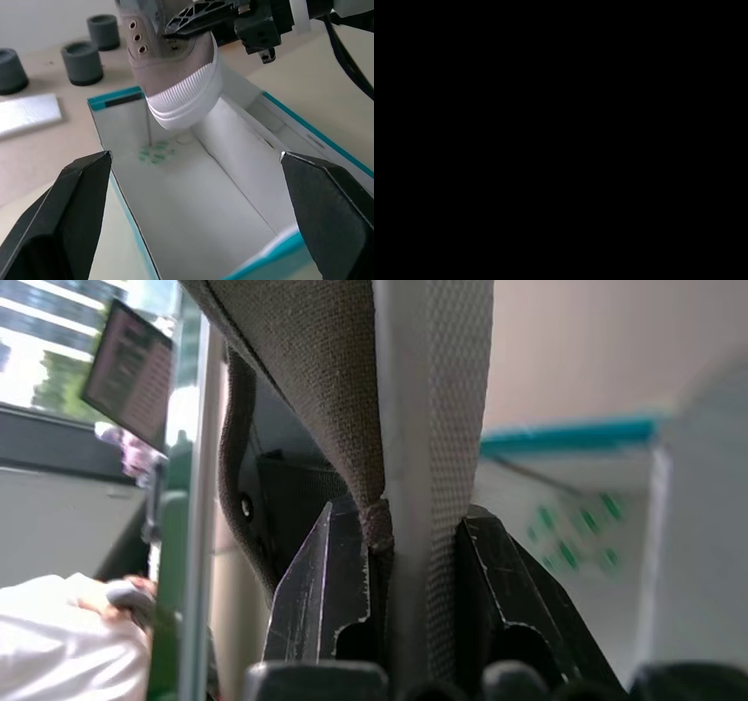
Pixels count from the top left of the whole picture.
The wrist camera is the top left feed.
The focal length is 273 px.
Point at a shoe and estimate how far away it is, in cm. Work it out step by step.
Pixel: (171, 57)
Edge pixels: (129, 59), (214, 39)
Size in pixels = sqrt((214 - 129)^2 + (59 - 39)^2) = 87 px
Actual size ≈ 7.2 cm
Depth = focal length * actual size / size in pixels = 273 * 7.2 / 87 = 22.6 cm
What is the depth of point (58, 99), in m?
0.436
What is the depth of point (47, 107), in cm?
41.2
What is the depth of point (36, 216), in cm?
6.3
